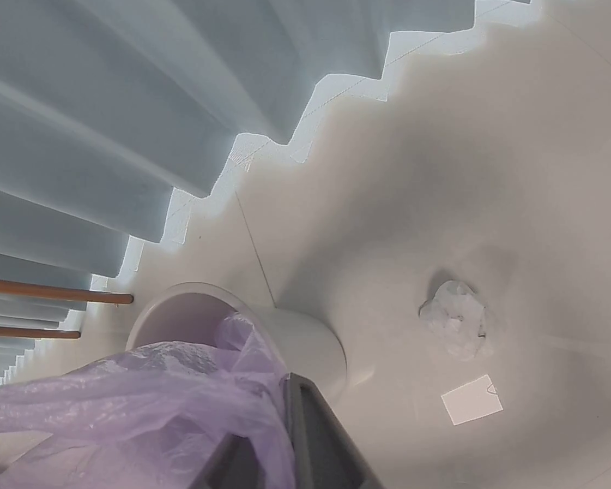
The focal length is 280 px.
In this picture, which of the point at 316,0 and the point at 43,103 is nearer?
the point at 43,103

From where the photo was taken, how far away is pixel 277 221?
525 mm

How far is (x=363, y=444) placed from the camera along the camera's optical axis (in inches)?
14.48

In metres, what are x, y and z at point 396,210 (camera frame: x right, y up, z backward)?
(0.145, 0.054, -0.437)

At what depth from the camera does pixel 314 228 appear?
0.489 meters

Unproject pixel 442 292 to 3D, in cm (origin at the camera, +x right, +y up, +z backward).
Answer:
(17.1, -5.9, -32.9)

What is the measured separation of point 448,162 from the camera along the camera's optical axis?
0.417 m

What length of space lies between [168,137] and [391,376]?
525mm

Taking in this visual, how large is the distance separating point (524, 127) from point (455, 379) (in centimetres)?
40.2

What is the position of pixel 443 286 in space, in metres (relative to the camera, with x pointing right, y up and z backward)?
(0.172, -0.052, -0.330)

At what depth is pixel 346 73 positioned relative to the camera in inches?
19.40

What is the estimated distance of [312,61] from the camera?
0.475 metres

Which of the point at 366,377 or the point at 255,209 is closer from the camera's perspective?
the point at 366,377

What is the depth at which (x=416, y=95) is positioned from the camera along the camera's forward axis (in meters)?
0.465

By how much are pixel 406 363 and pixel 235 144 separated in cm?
56.4

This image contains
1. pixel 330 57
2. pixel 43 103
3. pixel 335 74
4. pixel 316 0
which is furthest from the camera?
pixel 335 74

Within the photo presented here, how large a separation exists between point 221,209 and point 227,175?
0.275 feet

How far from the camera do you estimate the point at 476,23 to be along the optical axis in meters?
0.435

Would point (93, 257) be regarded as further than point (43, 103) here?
Yes

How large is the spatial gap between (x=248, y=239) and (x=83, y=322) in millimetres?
685

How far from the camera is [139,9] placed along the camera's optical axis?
0.812 ft

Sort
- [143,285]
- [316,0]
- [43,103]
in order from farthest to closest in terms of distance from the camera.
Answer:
[143,285]
[316,0]
[43,103]

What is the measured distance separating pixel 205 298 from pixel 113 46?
0.385 meters
